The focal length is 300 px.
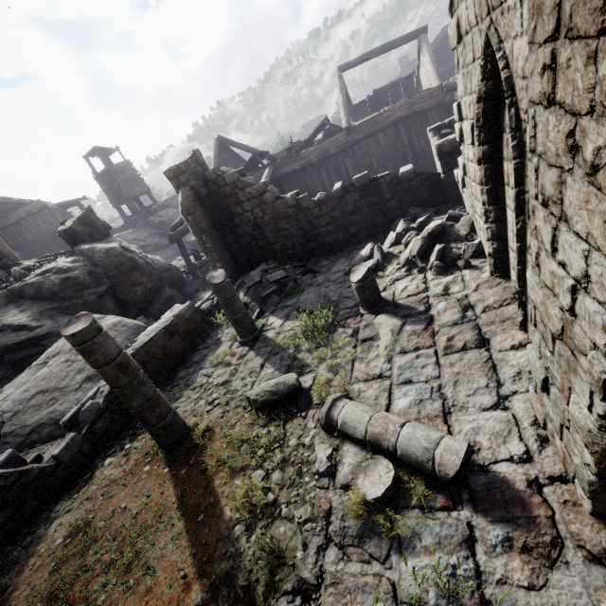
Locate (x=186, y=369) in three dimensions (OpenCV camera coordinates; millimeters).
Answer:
(-3558, 2031, 9219)

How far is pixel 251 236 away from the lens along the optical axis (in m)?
13.2

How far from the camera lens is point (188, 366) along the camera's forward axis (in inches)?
366

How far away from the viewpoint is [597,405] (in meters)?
2.28

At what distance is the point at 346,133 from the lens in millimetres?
15789

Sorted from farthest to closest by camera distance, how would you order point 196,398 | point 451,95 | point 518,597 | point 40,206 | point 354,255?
point 40,206 > point 451,95 > point 354,255 > point 196,398 > point 518,597

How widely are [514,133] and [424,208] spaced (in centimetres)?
782

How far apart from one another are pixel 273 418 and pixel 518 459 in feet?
13.0

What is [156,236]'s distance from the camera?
107 feet

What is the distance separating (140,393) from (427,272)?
7.17 metres

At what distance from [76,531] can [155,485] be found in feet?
4.48

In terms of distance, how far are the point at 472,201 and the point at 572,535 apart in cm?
656

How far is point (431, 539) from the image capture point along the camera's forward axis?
3371mm

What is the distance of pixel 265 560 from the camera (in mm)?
3805

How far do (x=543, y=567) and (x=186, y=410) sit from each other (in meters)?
6.76

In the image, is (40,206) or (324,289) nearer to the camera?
(324,289)

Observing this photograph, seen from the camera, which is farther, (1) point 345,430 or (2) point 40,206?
(2) point 40,206

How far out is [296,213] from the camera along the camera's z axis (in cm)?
1222

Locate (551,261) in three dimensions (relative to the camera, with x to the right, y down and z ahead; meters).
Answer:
(2.01, -0.33, 2.45)

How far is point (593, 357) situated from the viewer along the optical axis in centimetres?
209

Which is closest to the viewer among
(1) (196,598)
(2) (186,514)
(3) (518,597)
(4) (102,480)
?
(3) (518,597)

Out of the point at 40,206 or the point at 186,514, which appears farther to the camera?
the point at 40,206

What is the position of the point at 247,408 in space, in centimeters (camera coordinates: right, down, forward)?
(-119, 227, 652)
